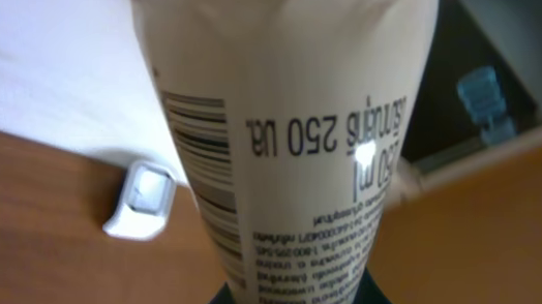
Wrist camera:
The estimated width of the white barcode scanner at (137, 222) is 0.096 metres.
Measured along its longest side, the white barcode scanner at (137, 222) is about 0.139 metres.
